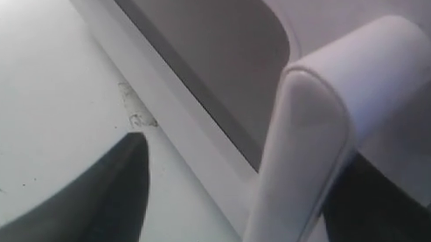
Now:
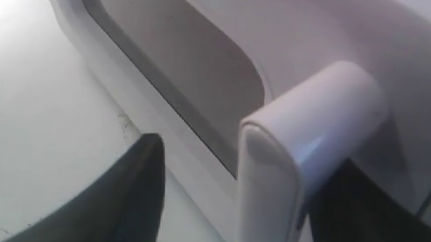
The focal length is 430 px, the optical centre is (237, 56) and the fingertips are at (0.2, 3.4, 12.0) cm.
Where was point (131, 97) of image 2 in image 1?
[135, 63]
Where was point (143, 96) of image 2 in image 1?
[148, 62]
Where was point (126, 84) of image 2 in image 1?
[130, 49]
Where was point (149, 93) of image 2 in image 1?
[153, 59]
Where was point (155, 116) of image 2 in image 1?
[159, 85]
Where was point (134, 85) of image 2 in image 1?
[138, 50]
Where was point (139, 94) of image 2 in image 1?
[143, 60]
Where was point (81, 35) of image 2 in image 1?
[87, 0]
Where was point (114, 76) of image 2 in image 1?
[119, 40]
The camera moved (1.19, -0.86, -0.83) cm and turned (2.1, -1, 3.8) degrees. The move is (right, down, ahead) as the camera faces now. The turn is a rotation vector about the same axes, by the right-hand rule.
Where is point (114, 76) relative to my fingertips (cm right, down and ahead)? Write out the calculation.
Match in image 1: (119, 40)
Lens distortion: small
With the camera's turn undone = (119, 40) rotated by (-2.1, 1, -3.8) degrees = (127, 63)
Shift in x = 127 - 114 = 13 px
Pixels from centre = 127 - 237 = -110 px
Depth = (focal length × move right - pixels from centre × move ahead) / shift = (430 × 1.19 - (-110) × (-0.83)) / 13 = (511.7 - 91.3) / 13 = 420.4 / 13 = 32.3 cm
Right of the camera = (x - centre x) × depth / focal length = (114 - 237) × 32.3 / 430 = -9.2 cm
Down from the camera = (y - centre y) × depth / focal length = (76 - 56) × 32.3 / 430 = 1.5 cm
From the fingertips = (right, down, depth) - fingertips = (-9.2, 1.5, 32.3) - (0.2, 3.4, 12.0) = (-9.4, -1.9, 20.3) cm
Would closing now pinch that exact spot? no
